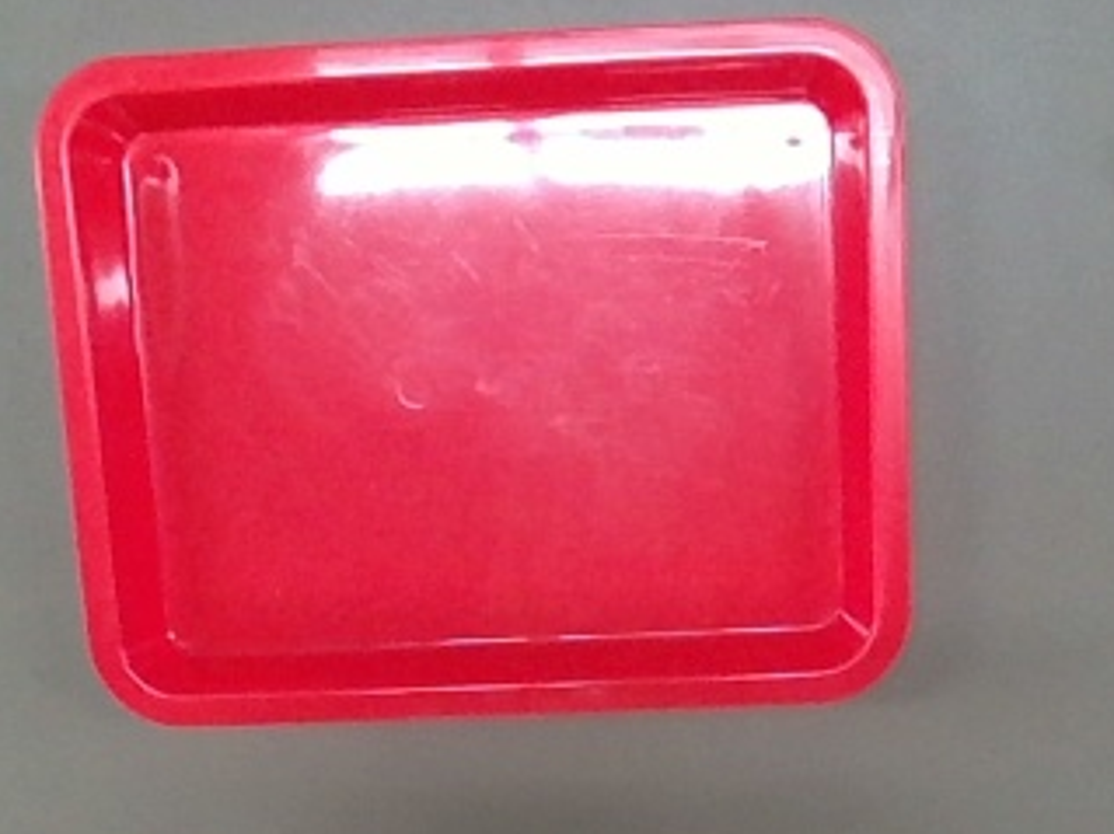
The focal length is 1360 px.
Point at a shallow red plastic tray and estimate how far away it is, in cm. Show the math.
Position in the image: (483, 354)
Edges: (66, 391), (903, 356)
Apparent span = sqrt((903 - 66)**2 + (391 - 356)**2) = 838 px
Physical span ~ 32.7 cm
Depth = focal length * physical span / apparent span = 1360 * 32.7 / 838 = 53.1 cm
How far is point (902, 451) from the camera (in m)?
0.53
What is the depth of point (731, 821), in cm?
58.4
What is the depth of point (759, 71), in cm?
51.5
